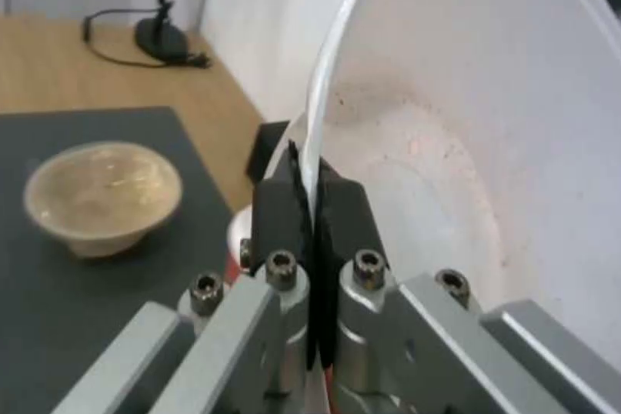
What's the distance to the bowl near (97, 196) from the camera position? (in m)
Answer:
0.578 m
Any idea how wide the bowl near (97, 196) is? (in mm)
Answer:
198 mm
